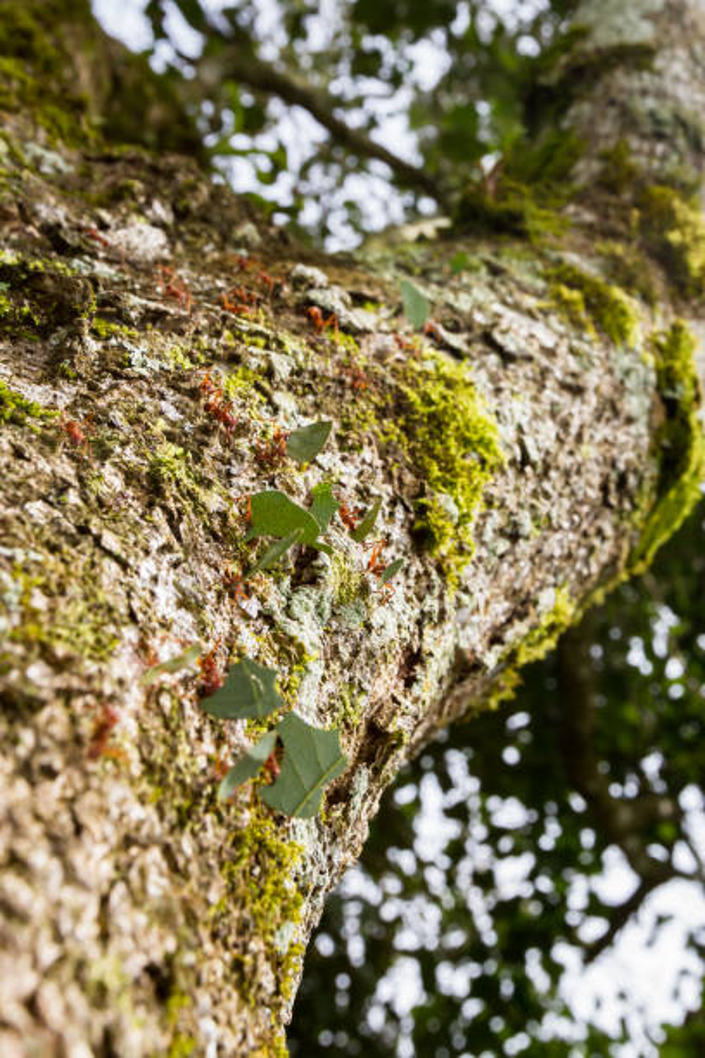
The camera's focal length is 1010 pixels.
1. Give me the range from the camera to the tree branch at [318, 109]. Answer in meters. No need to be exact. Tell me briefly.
Close to 2.1 m.
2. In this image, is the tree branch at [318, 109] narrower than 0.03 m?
no
